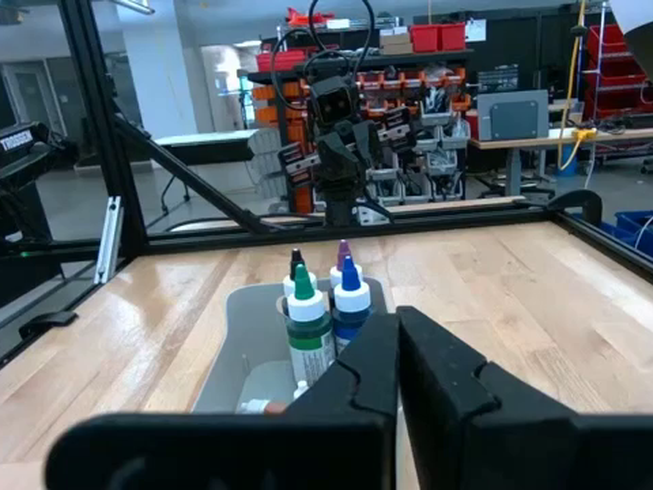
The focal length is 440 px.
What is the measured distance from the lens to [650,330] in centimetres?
40.9

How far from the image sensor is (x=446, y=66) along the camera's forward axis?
78.25 inches

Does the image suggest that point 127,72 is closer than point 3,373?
No

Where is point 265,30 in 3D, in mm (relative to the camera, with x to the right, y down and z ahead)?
(-560, -2004, 4186)

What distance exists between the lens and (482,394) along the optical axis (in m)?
0.063

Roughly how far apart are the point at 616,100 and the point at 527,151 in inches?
61.95

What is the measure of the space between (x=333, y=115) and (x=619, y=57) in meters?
3.809

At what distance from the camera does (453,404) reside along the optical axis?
63 millimetres

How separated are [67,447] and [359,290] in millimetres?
306

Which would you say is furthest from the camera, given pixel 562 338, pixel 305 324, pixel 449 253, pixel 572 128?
pixel 572 128

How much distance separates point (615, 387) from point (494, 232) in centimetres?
40.0

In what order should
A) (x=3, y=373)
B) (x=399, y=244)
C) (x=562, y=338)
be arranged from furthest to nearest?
1. (x=399, y=244)
2. (x=3, y=373)
3. (x=562, y=338)

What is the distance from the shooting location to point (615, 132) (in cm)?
202.2

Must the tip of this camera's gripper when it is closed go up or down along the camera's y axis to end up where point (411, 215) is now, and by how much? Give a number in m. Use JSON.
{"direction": "up", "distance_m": 0.071}

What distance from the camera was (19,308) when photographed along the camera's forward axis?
241.6 cm

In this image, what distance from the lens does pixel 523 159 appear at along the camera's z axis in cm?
247.6

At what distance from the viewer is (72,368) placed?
18.25 inches

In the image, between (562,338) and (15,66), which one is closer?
(562,338)

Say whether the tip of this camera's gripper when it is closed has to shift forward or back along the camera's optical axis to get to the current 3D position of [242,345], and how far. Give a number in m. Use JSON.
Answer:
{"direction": "forward", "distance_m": 0.310}

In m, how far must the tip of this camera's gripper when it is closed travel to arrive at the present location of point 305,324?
0.232

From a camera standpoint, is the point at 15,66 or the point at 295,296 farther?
the point at 15,66

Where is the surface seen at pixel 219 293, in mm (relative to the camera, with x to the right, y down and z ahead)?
(-141, 64, 604)

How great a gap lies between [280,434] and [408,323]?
6.1cm

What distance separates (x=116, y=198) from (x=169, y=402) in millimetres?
449

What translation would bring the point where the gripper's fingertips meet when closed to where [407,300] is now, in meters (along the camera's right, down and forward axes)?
(0.079, 0.047, 0.416)

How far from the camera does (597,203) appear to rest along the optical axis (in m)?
0.711

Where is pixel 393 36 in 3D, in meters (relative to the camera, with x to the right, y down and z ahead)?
(0.301, -0.927, 1.954)
